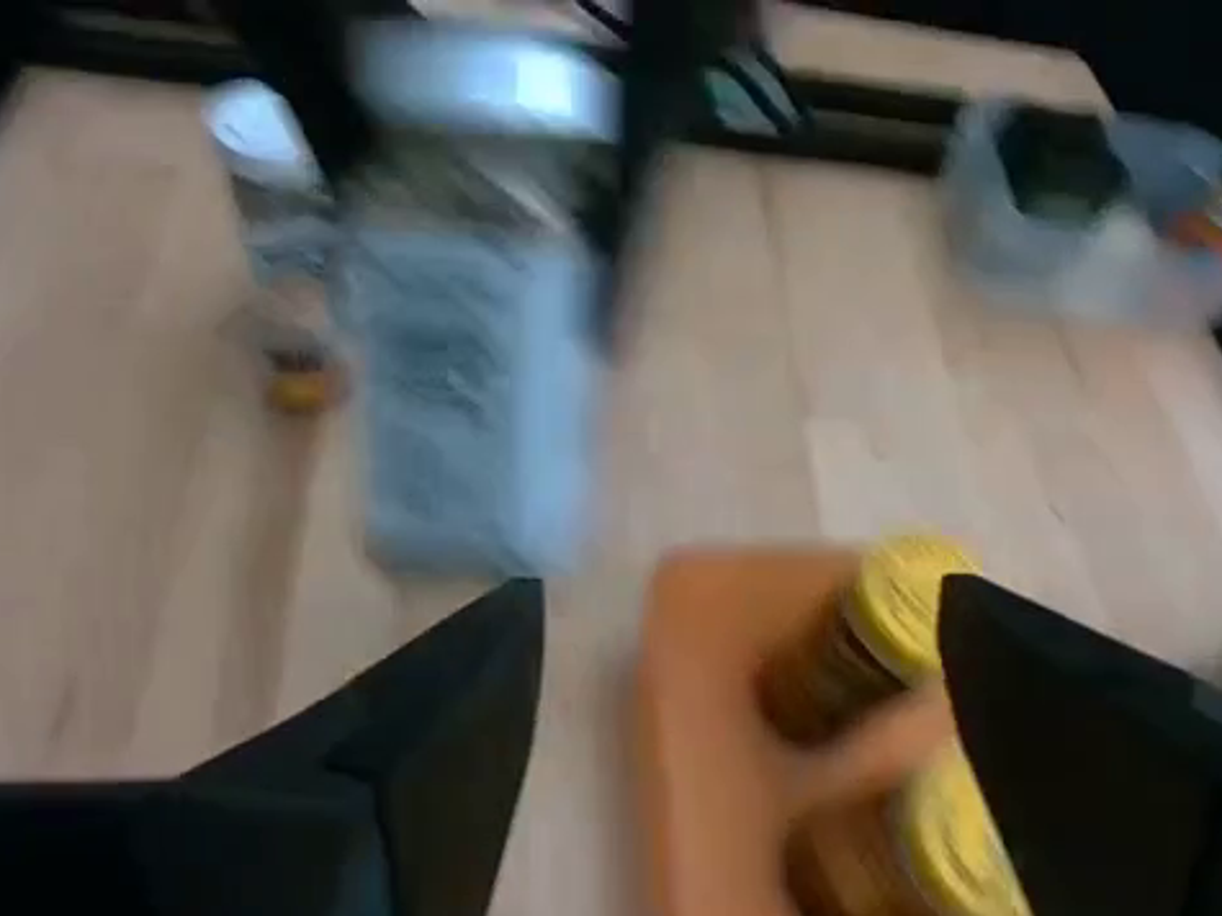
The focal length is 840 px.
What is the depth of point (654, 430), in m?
0.412
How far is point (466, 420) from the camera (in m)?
0.162
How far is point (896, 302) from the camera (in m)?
0.498
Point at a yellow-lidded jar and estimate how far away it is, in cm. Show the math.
Position in the image: (868, 652)
Endpoints: (837, 607), (918, 682)
Span in the image = √((918 − 837)² + (682 − 607)²) = 110 px
True span ≈ 3.4 cm
Distance = focal length × true span ÷ span in the image = 840 × 3.4 ÷ 110 = 26.0 cm
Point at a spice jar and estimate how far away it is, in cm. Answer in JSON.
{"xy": [896, 858], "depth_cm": 23.7}
